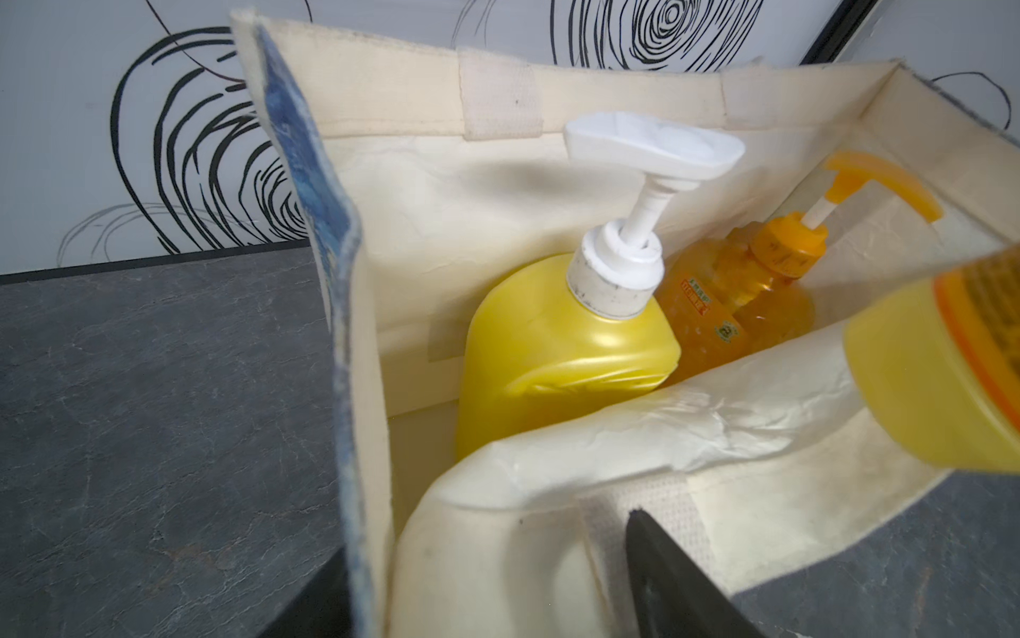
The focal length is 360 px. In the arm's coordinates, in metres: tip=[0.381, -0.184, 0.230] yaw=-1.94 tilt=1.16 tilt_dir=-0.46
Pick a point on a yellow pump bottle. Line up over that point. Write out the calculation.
Yellow pump bottle: at (571, 344)
Spot straight below the gripper: (507, 524)
Gap right in the image ≈ 0.030 m
Gap up in the image ≈ 0.067 m
Image right, in the arm's axes = (cos(yaw), sin(yaw)) = (cos(-1.94), sin(-1.94)) = (-0.361, -0.933)
Image up, in the arm's axes = (-sin(yaw), cos(yaw)) = (0.933, -0.361)
Move = gap right × image right + gap up × image up = 0.030 × (-0.361, -0.933) + 0.067 × (0.933, -0.361) = (0.052, -0.052) m
Goal = tip + move = (0.381, -0.184) + (0.052, -0.052) = (0.433, -0.236) m
Length of the move = √(0.052² + (-0.052)²) = 0.074 m
Lined up already (within 0.02 m)? 0.074 ≥ 0.02, so no
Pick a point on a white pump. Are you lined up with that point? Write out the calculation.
White pump: at (681, 156)
Spot straight below the gripper: (507, 524)
Gap right in the image ≈ 0.039 m
Gap up in the image ≈ 0.078 m
Image right, in the arm's axes = (cos(yaw), sin(yaw)) = (cos(-1.94), sin(-1.94)) = (-0.361, -0.933)
Image up, in the arm's axes = (-sin(yaw), cos(yaw)) = (0.933, -0.361)
Move = gap right × image right + gap up × image up = 0.039 × (-0.361, -0.933) + 0.078 × (0.933, -0.361) = (0.059, -0.065) m
Goal = tip + move = (0.381, -0.184) + (0.059, -0.065) = (0.440, -0.249) m
Length of the move = √(0.059² + (-0.065)²) = 0.088 m
Lined up (within 0.02 m)? 0.088 ≥ 0.02, so no
